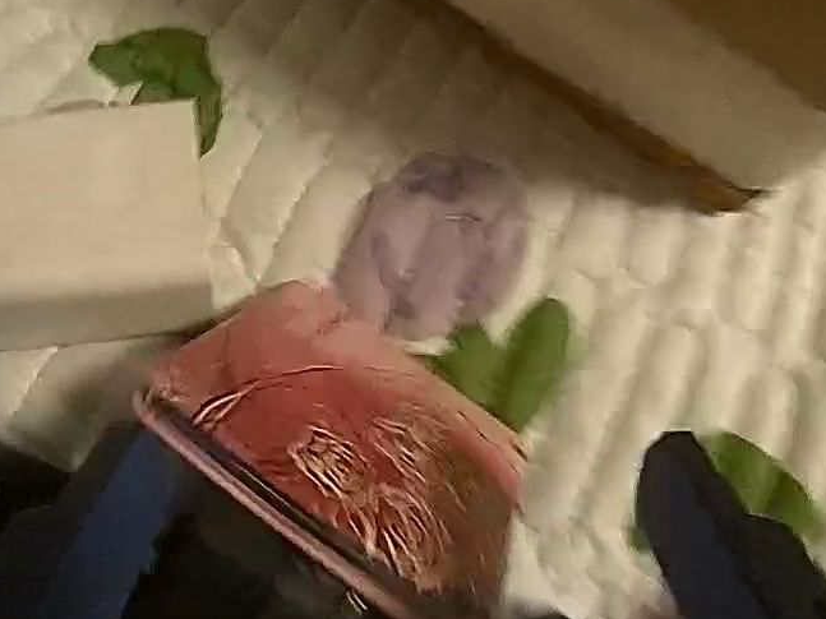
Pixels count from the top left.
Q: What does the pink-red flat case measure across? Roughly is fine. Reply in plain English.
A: Around 7 cm across.
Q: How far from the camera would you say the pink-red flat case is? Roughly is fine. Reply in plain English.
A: Roughly 13 cm.
